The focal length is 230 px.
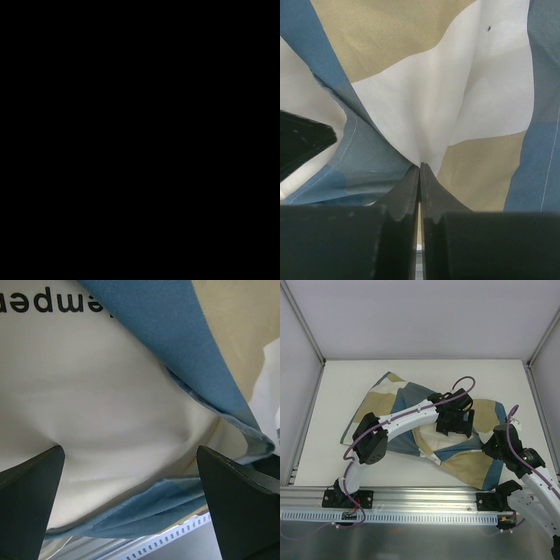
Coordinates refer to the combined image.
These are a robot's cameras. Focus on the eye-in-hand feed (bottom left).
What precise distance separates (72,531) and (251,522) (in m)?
0.143

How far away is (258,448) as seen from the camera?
6.90 inches

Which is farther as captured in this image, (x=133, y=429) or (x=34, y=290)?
(x=133, y=429)

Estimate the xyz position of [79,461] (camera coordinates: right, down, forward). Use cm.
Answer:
(-4.1, 2.8, 15.4)

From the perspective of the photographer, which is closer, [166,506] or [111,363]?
[111,363]

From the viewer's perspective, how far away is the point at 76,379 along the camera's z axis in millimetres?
126

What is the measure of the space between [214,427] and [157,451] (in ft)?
0.171

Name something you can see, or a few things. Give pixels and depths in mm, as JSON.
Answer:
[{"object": "cream pillow", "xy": [90, 396], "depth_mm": 135}]

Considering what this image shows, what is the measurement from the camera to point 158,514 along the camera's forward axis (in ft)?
0.661

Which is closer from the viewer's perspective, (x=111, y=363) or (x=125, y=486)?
(x=111, y=363)

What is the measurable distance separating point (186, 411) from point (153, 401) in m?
0.028

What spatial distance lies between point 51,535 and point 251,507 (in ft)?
0.506

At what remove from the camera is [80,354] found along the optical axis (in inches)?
4.70

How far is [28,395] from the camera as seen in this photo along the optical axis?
0.121 meters

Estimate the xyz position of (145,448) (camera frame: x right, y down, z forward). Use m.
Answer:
(0.004, 0.021, 0.169)

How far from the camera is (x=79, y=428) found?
0.142m

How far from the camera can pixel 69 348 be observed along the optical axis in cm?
11.6

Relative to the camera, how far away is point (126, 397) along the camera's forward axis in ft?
0.475
